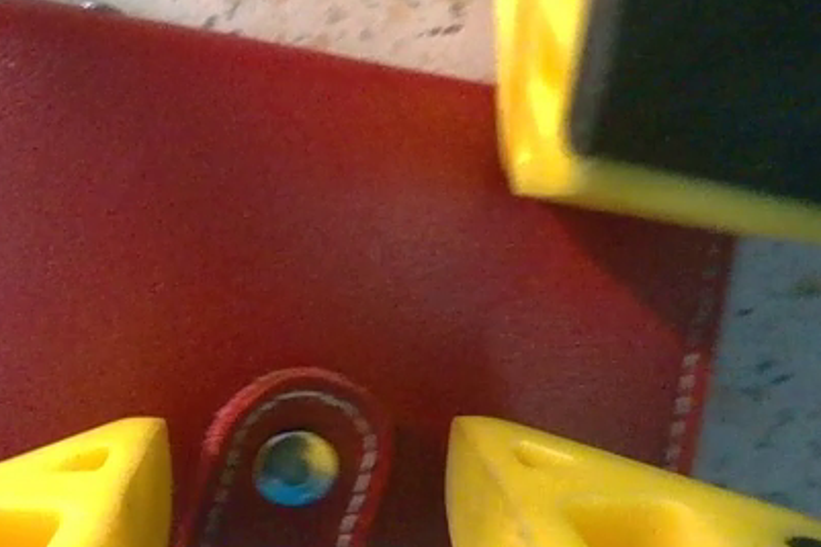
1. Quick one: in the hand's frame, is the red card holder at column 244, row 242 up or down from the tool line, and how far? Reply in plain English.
Looking through the wrist camera, the vertical separation between the gripper's forward line and the red card holder is 1.9 cm up.
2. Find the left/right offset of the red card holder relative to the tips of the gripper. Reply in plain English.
Measured left/right from the fingertips, the red card holder sits 0.8 cm left.
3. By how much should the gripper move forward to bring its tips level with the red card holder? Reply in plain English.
The forward offset of the red card holder from the gripper's fingertips along the gripper's pointing direction is 1.7 cm.
